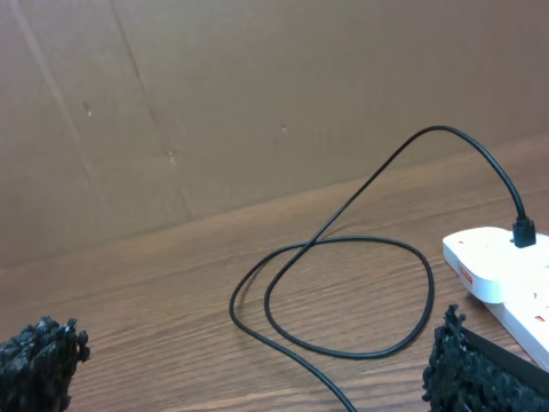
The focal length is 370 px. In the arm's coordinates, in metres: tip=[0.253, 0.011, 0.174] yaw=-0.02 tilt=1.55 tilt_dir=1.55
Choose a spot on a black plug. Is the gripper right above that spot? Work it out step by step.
Black plug: at (525, 230)
Where the gripper would land: below the picture
Error right in the picture ~ 0.196 m
Error up in the picture ~ 0.203 m
Picture right, in the arm's axes = (cos(yaw), sin(yaw)) = (cos(-0.02), sin(-0.02)) = (1.000, -0.020)
Picture up, in the arm's axes = (-sin(yaw), cos(yaw)) = (0.020, 1.000)
Move = error right * picture right + error up * picture up = 0.196 * (1.000, -0.020) + 0.203 * (0.020, 1.000) = (0.200, 0.199) m
New position = tip + move = (0.253, 0.011) + (0.200, 0.199) = (0.453, 0.210) m
Distance to move = sqrt(0.200**2 + 0.199**2) = 0.282 m
Lined up (within 0.02 m)? 0.282 >= 0.02, so no
